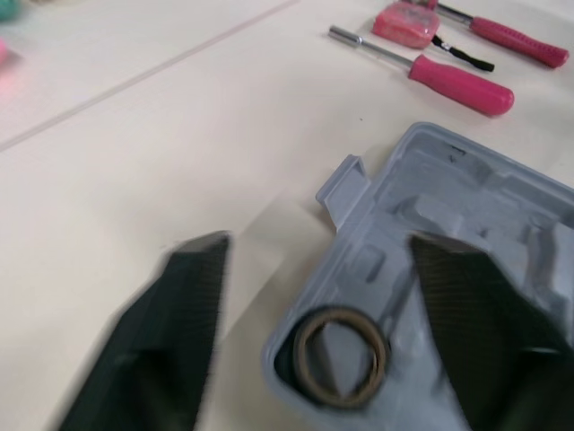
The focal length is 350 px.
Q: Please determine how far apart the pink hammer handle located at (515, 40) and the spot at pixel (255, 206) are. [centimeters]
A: 35.4
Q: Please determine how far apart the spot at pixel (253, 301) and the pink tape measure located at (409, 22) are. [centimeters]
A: 32.4
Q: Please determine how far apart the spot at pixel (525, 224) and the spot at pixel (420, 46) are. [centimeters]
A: 21.9
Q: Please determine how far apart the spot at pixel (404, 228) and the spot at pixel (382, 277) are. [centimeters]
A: 3.5
